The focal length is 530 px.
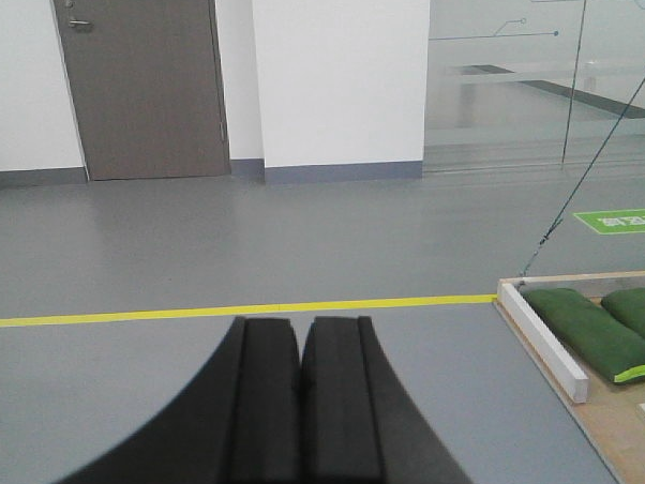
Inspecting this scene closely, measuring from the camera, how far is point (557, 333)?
1.617 meters

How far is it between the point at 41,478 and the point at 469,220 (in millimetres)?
1993

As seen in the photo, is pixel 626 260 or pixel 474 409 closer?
pixel 474 409

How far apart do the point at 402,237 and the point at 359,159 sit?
2.910 ft

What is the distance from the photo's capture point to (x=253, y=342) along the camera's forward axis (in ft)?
0.369

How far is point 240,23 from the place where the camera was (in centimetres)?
301.4

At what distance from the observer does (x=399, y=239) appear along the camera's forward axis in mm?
2375

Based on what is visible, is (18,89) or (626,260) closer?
(626,260)

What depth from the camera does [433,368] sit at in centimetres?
154.9

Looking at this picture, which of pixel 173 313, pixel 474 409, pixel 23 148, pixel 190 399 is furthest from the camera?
pixel 23 148

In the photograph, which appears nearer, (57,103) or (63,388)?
(63,388)

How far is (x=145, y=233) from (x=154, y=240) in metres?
0.107

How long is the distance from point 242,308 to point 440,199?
140.3cm

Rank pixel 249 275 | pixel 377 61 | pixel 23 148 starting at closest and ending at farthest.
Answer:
pixel 249 275 < pixel 377 61 < pixel 23 148

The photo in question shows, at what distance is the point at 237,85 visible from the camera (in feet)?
10.340

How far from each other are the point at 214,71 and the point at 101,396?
2.183 m

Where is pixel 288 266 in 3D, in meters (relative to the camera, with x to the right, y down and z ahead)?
(-0.139, 0.099, 2.170)

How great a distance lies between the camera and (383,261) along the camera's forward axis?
2176 millimetres

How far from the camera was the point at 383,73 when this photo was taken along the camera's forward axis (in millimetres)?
2943

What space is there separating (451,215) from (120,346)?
5.371 ft

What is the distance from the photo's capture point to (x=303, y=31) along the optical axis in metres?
2.829

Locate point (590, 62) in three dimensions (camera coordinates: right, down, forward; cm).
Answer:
(155.0, -104.1, 310.3)

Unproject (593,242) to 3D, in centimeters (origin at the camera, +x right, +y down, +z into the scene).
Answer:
(114.5, 0.0, 231.0)
